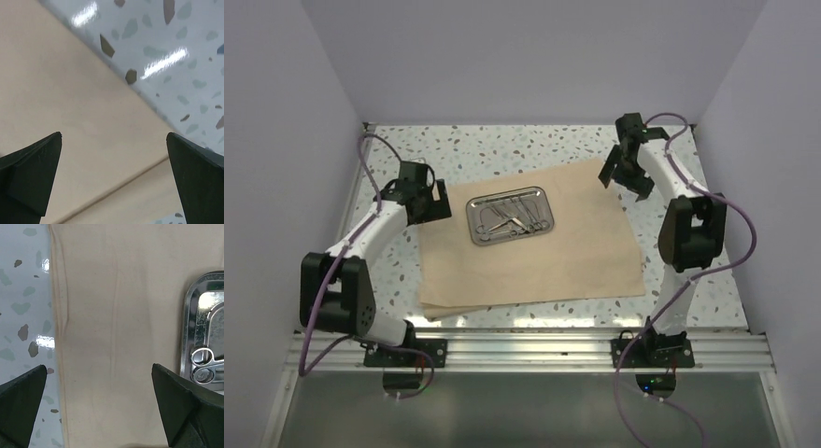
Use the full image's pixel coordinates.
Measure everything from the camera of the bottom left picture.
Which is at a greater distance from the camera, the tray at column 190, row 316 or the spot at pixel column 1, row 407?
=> The tray at column 190, row 316.
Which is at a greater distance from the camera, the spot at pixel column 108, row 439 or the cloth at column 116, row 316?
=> The spot at pixel column 108, row 439.
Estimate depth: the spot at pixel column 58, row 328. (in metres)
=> About 0.217 metres.
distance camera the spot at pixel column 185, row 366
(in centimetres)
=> It's 24.0 centimetres away.
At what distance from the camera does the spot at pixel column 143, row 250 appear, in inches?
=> It's roughly 8.1 inches from the lens.
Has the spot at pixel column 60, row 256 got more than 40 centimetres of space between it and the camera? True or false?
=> False
